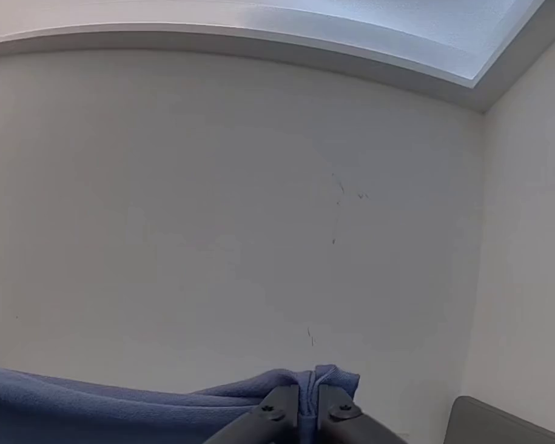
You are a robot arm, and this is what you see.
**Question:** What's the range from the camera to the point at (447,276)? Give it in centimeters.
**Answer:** Close to 132.0 cm.

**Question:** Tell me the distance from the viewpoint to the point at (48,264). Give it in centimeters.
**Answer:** Around 137.2 cm.

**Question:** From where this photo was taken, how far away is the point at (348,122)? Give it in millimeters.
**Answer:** Estimated at 1500 mm.

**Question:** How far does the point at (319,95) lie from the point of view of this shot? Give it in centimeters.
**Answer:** The point at (319,95) sits about 153.7 cm away.

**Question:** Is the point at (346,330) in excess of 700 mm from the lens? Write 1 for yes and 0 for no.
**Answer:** 1

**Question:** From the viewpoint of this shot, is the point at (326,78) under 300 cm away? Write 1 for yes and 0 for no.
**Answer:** 1

